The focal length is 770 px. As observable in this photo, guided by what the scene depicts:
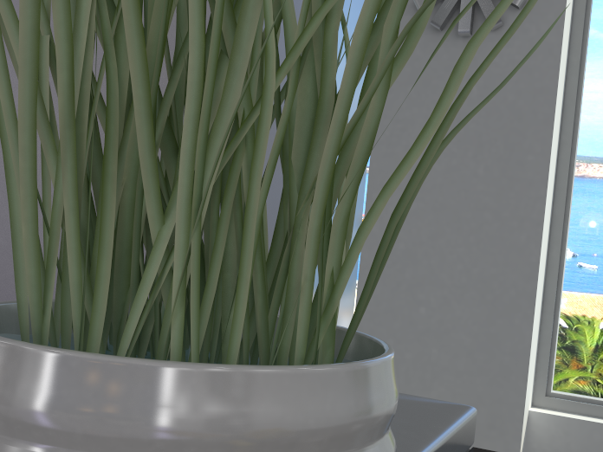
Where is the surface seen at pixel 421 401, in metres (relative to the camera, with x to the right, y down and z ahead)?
(0.17, 0.26, 1.11)

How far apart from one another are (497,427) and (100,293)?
3111 mm

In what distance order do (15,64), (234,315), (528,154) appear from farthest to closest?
1. (528,154)
2. (15,64)
3. (234,315)

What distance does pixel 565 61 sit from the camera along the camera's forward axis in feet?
10.6

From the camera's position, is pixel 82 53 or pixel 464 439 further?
pixel 464 439

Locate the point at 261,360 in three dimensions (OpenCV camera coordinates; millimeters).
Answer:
(-12, 39, 220)

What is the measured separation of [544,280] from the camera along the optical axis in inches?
129

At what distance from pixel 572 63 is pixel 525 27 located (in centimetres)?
31

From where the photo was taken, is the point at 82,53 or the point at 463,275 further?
the point at 463,275

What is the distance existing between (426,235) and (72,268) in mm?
3095

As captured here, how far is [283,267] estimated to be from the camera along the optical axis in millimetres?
229

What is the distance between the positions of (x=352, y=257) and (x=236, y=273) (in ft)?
0.14

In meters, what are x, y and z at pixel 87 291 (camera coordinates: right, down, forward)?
(-0.06, 0.02, 0.22)

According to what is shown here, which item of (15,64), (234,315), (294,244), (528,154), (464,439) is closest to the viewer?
(234,315)

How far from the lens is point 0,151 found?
0.42 m

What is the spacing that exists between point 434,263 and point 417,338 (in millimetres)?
324

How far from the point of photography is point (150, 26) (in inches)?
8.4

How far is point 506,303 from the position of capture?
311 centimetres

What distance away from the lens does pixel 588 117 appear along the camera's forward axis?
329 cm

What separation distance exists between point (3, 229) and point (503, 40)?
0.30 m

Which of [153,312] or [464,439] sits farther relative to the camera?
[464,439]

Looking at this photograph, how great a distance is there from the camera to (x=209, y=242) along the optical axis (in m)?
0.25

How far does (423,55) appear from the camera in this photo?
330 centimetres
